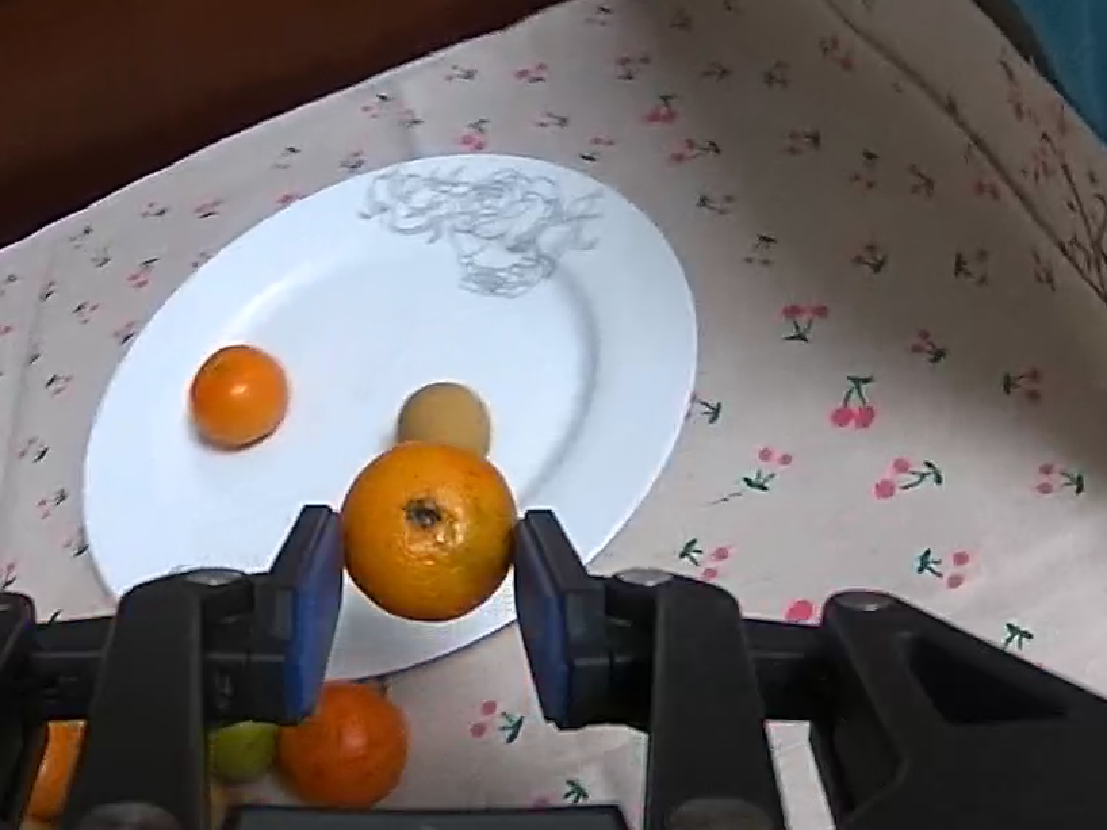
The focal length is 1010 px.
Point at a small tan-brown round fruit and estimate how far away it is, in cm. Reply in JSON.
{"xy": [447, 413], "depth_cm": 27.4}
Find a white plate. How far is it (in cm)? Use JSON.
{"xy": [514, 279], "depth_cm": 33.2}
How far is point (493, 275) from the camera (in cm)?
33.8
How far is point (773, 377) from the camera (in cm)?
27.4
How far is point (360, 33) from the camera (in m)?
0.457
